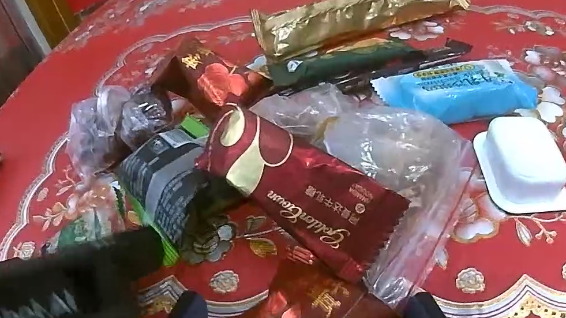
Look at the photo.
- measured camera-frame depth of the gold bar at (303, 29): 23 centimeters.
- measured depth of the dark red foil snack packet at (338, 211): 12 centimeters.
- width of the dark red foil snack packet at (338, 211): 3 centimeters.
